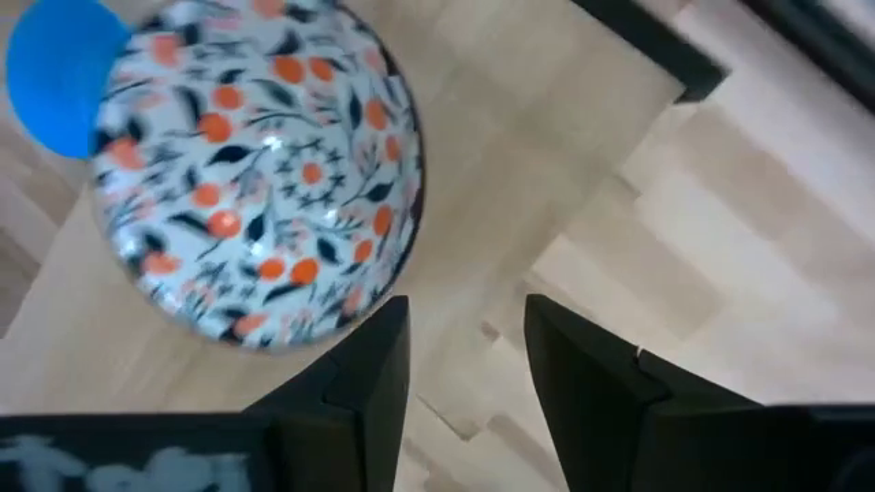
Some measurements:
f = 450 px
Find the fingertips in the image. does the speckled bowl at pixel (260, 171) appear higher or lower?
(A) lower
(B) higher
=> (B) higher
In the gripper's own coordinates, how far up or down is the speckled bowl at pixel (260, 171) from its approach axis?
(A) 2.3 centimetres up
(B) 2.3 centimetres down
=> (A) 2.3 centimetres up
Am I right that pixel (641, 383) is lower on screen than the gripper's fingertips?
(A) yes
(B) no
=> (A) yes
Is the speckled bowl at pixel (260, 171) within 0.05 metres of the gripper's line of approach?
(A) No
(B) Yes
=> (A) No
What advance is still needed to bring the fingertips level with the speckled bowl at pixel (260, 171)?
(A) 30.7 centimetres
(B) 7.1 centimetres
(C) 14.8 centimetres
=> (B) 7.1 centimetres
